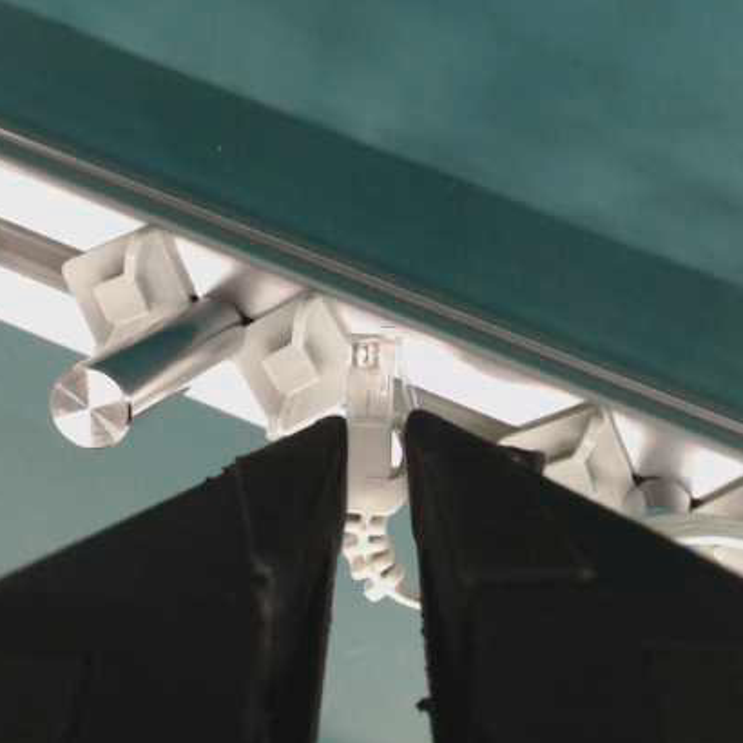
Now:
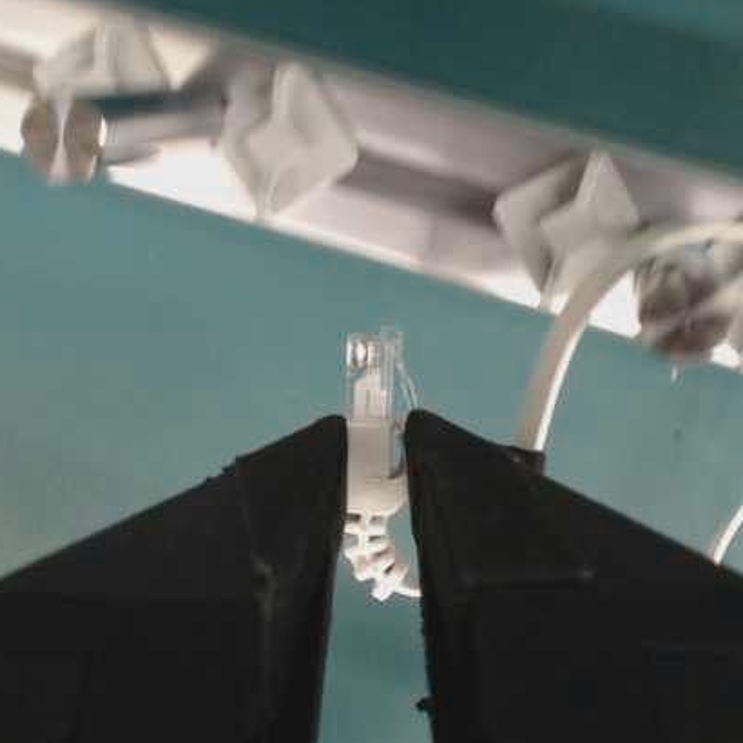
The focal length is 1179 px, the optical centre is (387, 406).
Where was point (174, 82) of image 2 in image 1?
[197, 288]
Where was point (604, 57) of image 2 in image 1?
[615, 289]
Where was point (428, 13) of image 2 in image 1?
[449, 228]
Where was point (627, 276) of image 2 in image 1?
hidden
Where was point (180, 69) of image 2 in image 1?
[202, 278]
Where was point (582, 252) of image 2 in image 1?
hidden
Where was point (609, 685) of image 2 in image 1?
on the gripper
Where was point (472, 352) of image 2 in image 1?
hidden
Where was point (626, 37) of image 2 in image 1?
[638, 273]
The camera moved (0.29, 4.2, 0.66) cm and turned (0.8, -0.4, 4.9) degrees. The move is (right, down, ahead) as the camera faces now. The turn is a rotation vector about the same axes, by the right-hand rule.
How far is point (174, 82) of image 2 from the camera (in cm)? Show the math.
Same point in image 1: (197, 288)
Lens distortion: small
With the camera's turn undone = (197, 288) rotated by (-0.8, 0.4, -4.9) degrees = (197, 321)
Shift in y = 321 − 82 = 239 px
Pixels from centre = 321 − 406 = -85 px
Depth = (focal length × move down − pixels from centre × move ahead) ÷ shift = (1179 × 4.2 − (-85) × 0.66) ÷ 239 = (4951.8 − (-56.1)) ÷ 239 = 5007.9 ÷ 239 = 21.0 cm
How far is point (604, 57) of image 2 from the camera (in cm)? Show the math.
Same point in image 1: (615, 289)
Lens distortion: small
With the camera's turn undone = (615, 289) rotated by (-0.8, 0.4, -4.9) degrees = (613, 286)
Shift in y = 286 − 57 = 229 px
Pixels from centre = 286 − 406 = -120 px
Depth = (focal length × move down − pixels from centre × move ahead) ÷ shift = (1179 × 4.2 − (-120) × 0.66) ÷ 229 = (4951.8 − (-79.2)) ÷ 229 = 5031 ÷ 229 = 22.0 cm
